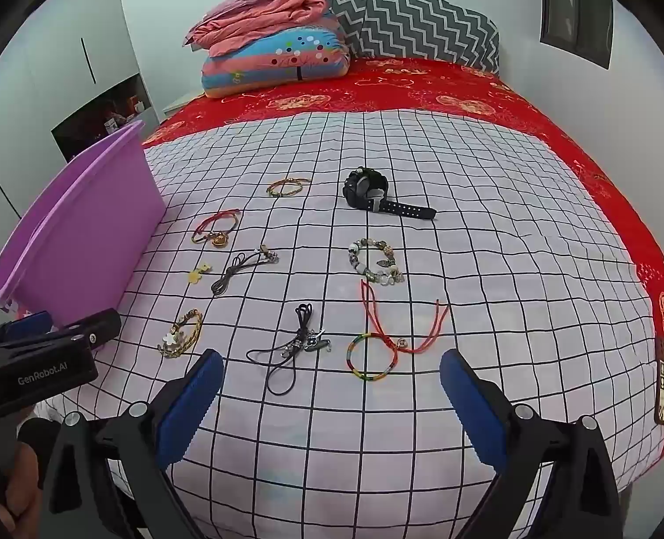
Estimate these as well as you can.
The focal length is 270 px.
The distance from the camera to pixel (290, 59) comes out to 82.6 cm.
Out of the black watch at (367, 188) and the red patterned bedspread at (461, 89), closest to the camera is the black watch.
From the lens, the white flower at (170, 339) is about 27.0 cm away.
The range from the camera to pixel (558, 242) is 30.8 cm.
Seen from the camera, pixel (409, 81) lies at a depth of 90.7 cm.
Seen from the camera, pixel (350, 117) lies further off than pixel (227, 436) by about 41.9 cm.
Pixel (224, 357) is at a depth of 25.5 cm.
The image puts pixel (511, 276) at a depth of 28.5 cm.
